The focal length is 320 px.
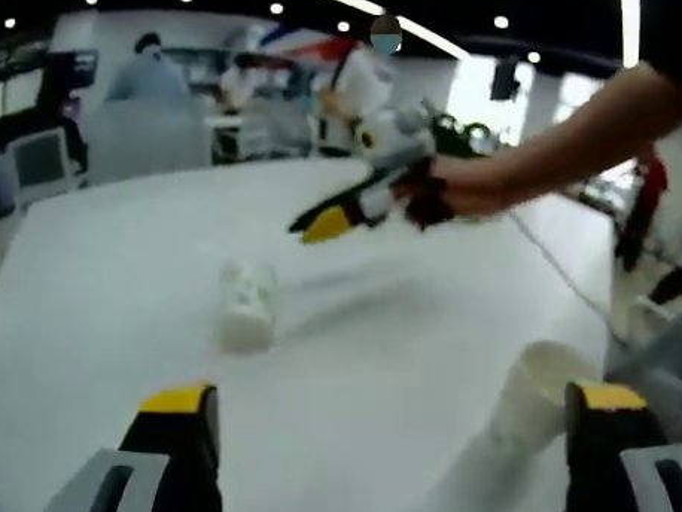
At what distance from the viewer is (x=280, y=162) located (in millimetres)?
1187

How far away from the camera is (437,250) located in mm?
612

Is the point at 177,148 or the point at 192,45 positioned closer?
the point at 177,148

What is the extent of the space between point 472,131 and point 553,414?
2.564 feet

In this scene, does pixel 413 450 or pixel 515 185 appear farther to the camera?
pixel 515 185

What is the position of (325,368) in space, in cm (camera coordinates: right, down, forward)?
(-1.8, 11.6, 31.5)

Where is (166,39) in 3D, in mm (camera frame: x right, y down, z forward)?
(-2704, -3094, 3308)

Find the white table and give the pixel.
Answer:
(99,319)

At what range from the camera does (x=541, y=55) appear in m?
3.599

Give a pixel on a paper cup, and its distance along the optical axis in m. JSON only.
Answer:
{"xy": [246, 305], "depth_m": 0.309}

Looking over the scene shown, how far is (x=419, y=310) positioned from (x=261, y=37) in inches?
215.37

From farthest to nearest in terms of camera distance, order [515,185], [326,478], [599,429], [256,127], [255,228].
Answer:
[256,127], [255,228], [515,185], [326,478], [599,429]

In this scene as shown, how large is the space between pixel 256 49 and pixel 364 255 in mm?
5196

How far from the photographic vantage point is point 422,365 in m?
0.329

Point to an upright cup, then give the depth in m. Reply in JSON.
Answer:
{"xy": [541, 393], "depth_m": 0.164}

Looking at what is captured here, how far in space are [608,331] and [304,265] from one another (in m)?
0.542

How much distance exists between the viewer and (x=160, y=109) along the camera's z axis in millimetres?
856

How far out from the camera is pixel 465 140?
0.735 meters

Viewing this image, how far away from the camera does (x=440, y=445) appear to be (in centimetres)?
23.5

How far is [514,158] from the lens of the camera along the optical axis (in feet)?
0.942
